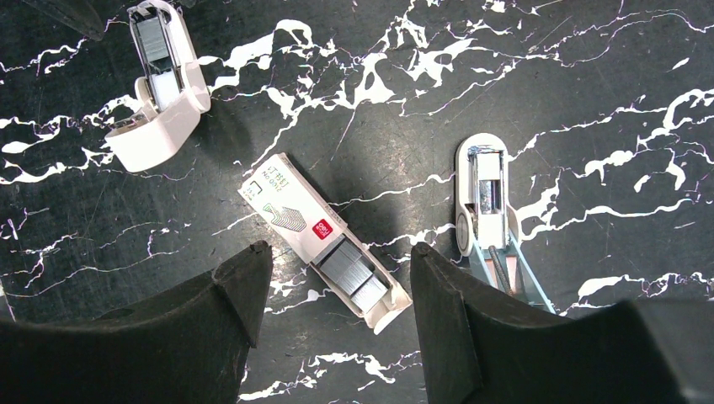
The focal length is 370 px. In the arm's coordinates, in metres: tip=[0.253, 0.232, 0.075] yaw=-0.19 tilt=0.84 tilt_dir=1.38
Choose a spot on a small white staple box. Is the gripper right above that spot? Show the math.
Small white staple box: at (286, 201)
Where the gripper would land: (342, 236)
Error right in the image ≈ -0.028 m
Error up in the image ≈ 0.019 m
Image right, in the arm's axes = (cos(yaw), sin(yaw)) = (cos(-0.19), sin(-0.19)) = (0.982, -0.189)
Image up, in the arm's axes = (-sin(yaw), cos(yaw)) = (0.189, 0.982)
Move = error right × image right + error up × image up = -0.028 × (0.982, -0.189) + 0.019 × (0.189, 0.982) = (-0.024, 0.024) m
Target = tip + move = (0.253, 0.232) + (-0.024, 0.024) = (0.229, 0.256) m
Distance to move = √((-0.024)² + 0.024²) = 0.034 m
Lined up (within 0.02 m)? 0.034 ≥ 0.02, so no
